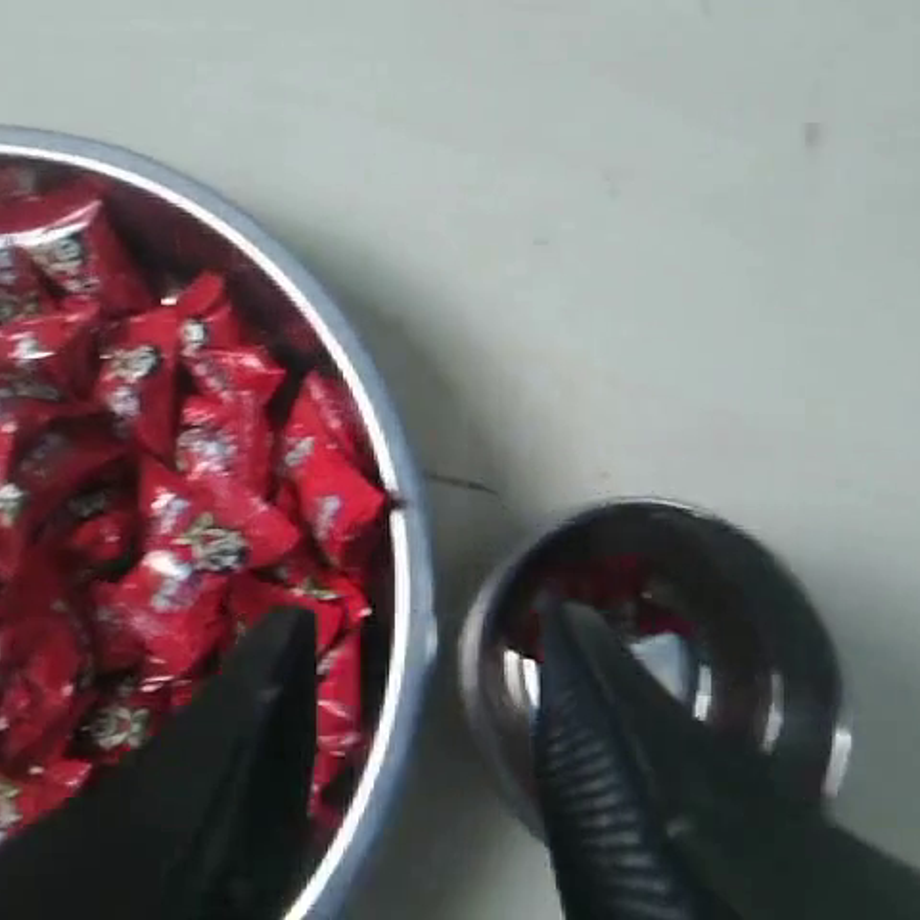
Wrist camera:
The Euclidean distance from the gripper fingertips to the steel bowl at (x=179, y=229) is 15.9 cm.
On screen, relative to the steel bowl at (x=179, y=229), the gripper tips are lower.
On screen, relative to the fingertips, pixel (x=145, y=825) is lower.
